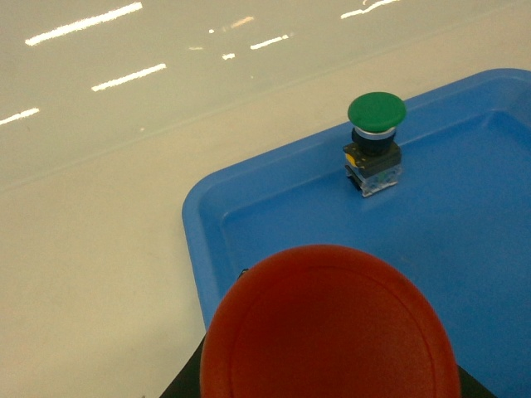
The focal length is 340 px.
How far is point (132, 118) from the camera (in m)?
0.390
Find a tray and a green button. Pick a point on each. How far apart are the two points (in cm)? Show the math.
Tray: pixel (450, 227), depth ≈ 24.5 cm
Green button: pixel (375, 112), depth ≈ 22.4 cm
Gap across the image ≈ 10.1 cm
Depth gap = 24.5 - 22.4 = 2.1 cm
Total distance = √(gap across the image² + depth gap²) = √(10.1² + 2.1²) = 10.3 cm
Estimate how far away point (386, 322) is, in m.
0.057
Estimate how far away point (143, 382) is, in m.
0.223
